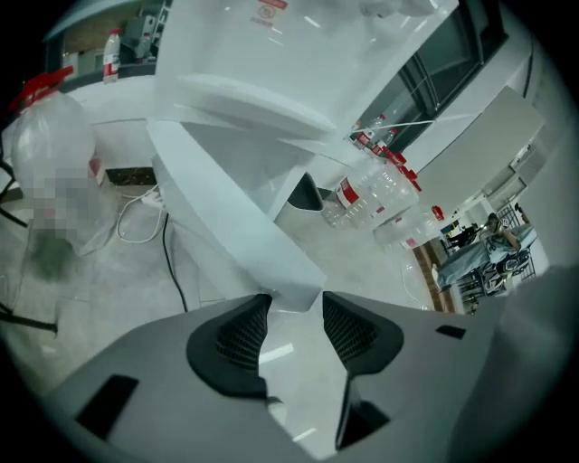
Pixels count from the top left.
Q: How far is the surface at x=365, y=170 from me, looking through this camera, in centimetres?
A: Measured from the camera, the surface at x=365, y=170 is 57.0 centimetres away.
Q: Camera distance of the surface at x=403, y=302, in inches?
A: From the lens, the surface at x=403, y=302 is about 30.3 inches away.
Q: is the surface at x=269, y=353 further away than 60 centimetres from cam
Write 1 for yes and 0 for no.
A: 0
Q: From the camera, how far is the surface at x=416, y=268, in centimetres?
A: In this image, the depth of the surface at x=416, y=268 is roughly 116.4 centimetres.
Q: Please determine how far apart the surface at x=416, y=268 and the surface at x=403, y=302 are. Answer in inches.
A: The 3D distance between the surface at x=416, y=268 and the surface at x=403, y=302 comes to 27.0 inches.
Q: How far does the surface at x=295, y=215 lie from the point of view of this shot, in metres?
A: The surface at x=295, y=215 appears at a camera distance of 0.477 metres.
